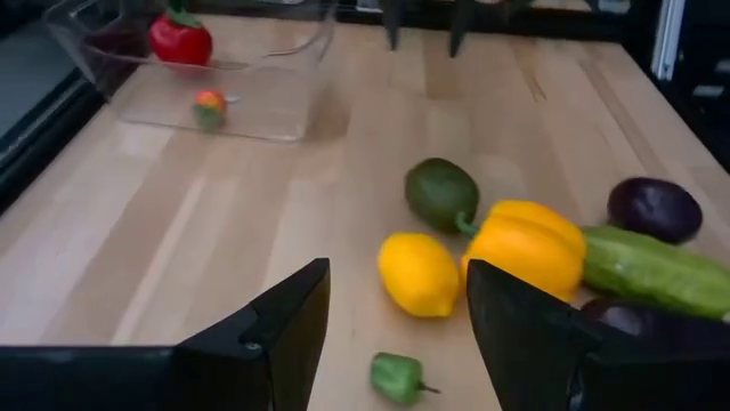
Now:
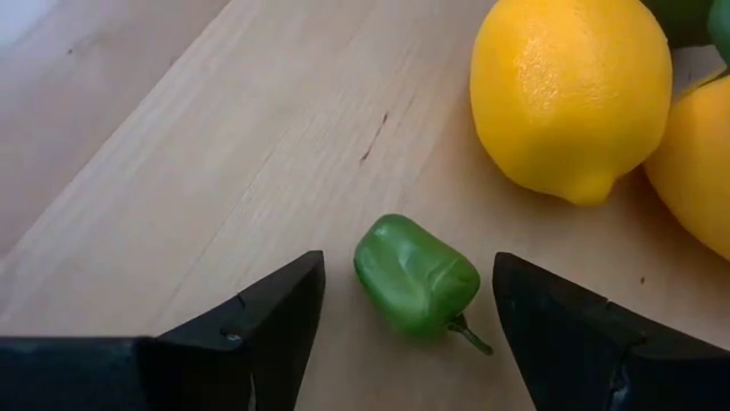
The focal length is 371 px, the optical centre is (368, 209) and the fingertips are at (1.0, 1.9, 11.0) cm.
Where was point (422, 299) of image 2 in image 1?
[403, 381]
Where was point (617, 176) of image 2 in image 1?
[452, 300]
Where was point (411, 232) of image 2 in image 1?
[389, 357]
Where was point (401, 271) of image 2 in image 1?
[390, 374]
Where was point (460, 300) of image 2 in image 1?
[418, 375]
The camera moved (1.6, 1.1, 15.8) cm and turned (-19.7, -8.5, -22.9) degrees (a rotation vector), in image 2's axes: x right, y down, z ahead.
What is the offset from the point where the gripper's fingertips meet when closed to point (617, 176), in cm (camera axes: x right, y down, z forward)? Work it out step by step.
Same point in image 1: (452, 300)
Lens distortion: small
Without the rotation = (452, 300) rotated by (19.7, 8.5, 22.9) degrees = (489, 211)
Parallax in x = 489 − 617 = -128 px
Pixels from centre = 489 − 368 = 121 px
Depth = (focal length × move right − pixels from centre × move ahead) ÷ parallax = (371 × 1.6 − 121 × 15.8) ÷ (-128) = (593.6 − 1911.8) ÷ (-128) = -1318.2 ÷ (-128) = 10.3 cm
Right of the camera = (x − centre x) × depth ÷ focal length = (617 − 368) × 10.3 ÷ 371 = 6.9 cm
Down from the camera = (y − centre y) × depth ÷ focal length = (176 − 209) × 10.3 ÷ 371 = -0.9 cm
Offset = (right, down, depth) − fingertips = (6.9, -0.9, 10.3) − (1.0, 1.9, 11.0) = (5.9, -2.8, -0.7) cm
Between the fingers? no
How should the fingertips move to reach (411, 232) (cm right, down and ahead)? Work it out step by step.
Same point in image 1: (389, 357)
Lens distortion: small
Without the rotation = (389, 357) rotated by (19.7, 8.5, 22.9) degrees = (409, 233)
Parallax in x = 409 − 411 = -2 px, too small to triangulate
Depth by eye ≈ 10.7 cm
Right of the camera = (x − centre x) × depth ÷ focal length = (411 − 368) × 10.7 ÷ 371 = 1.2 cm
Down from the camera = (y − centre y) × depth ÷ focal length = (232 − 209) × 10.7 ÷ 371 = 0.7 cm
Offset = (right, down, depth) − fingertips = (1.2, 0.7, 10.7) − (1.0, 1.9, 11.0) = (0.2, -1.2, -0.3) cm
Between the fingers? maybe
